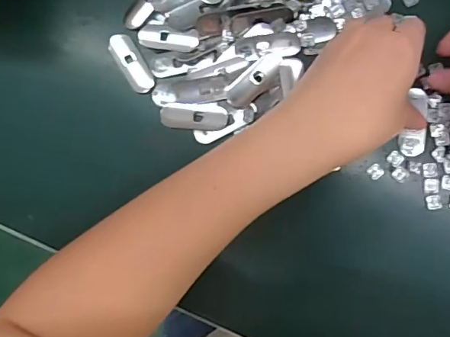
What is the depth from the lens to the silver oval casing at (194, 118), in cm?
34.8
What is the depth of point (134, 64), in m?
0.352
